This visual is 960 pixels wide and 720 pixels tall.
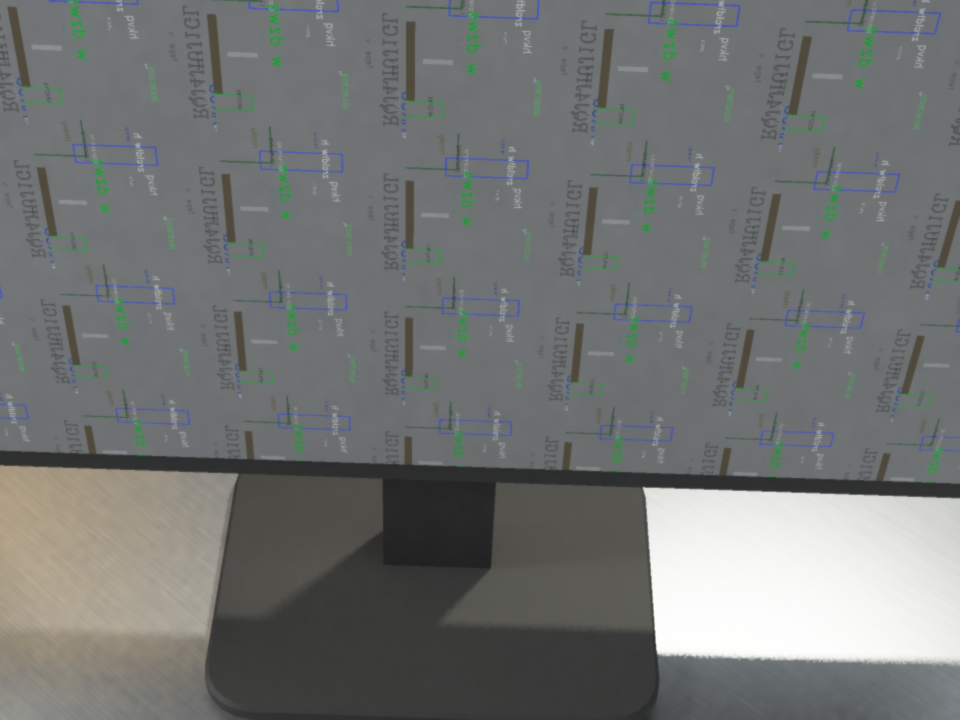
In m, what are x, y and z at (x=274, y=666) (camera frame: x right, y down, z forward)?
(-0.099, 0.148, 0.813)

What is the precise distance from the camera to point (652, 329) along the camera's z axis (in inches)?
28.87

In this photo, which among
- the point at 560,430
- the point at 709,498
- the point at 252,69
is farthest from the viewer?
the point at 709,498

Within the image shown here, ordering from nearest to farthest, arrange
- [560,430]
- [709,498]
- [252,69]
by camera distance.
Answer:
[252,69] < [560,430] < [709,498]

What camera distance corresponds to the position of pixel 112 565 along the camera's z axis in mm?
868

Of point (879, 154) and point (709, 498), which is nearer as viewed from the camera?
point (879, 154)

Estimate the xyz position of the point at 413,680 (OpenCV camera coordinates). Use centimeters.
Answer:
(-3.2, 15.4, 81.0)

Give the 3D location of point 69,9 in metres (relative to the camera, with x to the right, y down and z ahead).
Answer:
(-0.153, -0.131, 0.628)

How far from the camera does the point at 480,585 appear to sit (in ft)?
2.80

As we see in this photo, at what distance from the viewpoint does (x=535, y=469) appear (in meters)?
0.80

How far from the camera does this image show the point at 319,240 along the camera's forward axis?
702 mm

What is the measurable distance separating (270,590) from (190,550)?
5.7 cm

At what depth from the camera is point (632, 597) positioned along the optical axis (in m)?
0.85

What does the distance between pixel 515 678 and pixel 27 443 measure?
257 mm

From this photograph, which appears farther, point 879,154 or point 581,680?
point 581,680

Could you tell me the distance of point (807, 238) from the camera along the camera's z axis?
697 millimetres

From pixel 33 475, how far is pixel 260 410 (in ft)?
0.66

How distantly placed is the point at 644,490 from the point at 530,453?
148 millimetres

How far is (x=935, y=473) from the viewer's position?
793 millimetres

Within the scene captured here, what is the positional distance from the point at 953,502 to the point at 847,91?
34.7 cm

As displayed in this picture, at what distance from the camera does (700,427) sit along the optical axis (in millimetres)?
774

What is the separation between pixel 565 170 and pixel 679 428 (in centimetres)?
15.8
